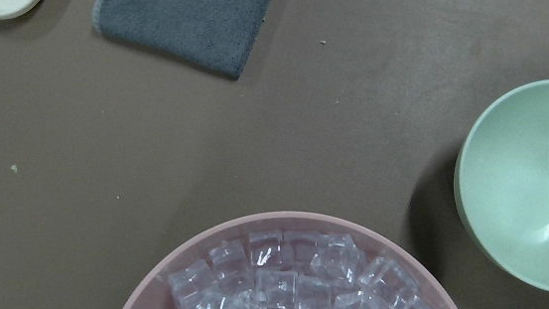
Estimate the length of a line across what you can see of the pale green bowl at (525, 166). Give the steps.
Real span ~ 12.5 cm
Edges: (524, 85), (524, 280)
Apparent span = 280 - 85 = 195 px
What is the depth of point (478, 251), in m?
0.337
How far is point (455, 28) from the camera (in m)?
0.362
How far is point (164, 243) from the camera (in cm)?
34.1
